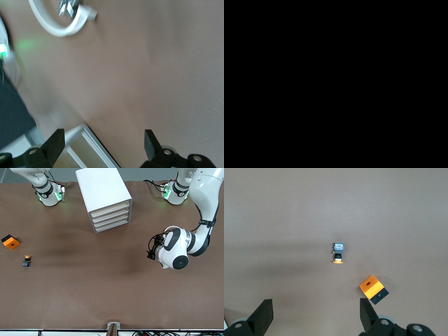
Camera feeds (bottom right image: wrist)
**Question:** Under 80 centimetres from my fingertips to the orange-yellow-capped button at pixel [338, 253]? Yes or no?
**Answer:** Yes.

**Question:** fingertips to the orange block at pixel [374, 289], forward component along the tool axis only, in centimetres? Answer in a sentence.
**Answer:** The forward distance from the fingertips along the tool axis to the orange block at pixel [374, 289] is 36.3 centimetres.

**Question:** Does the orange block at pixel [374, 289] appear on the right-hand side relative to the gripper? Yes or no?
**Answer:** Yes.

